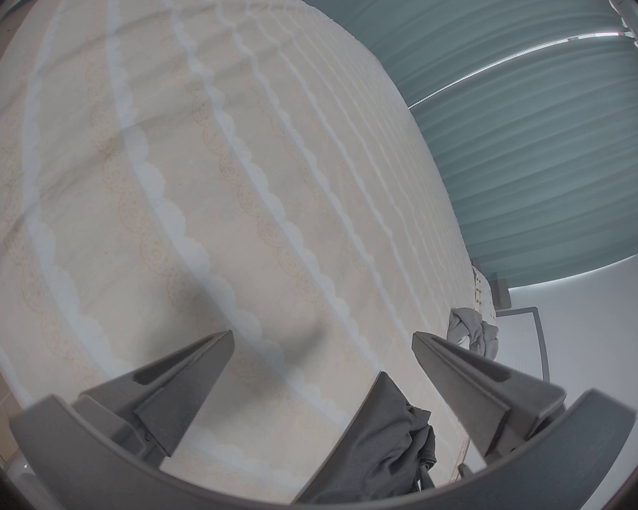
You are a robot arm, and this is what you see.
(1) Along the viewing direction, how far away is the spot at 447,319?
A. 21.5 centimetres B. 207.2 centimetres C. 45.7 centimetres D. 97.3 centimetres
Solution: C
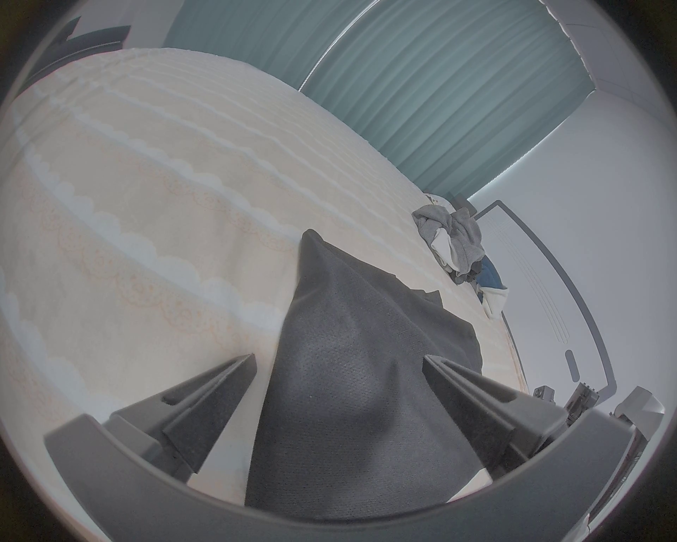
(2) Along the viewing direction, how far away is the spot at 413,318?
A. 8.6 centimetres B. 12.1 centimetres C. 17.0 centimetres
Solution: C
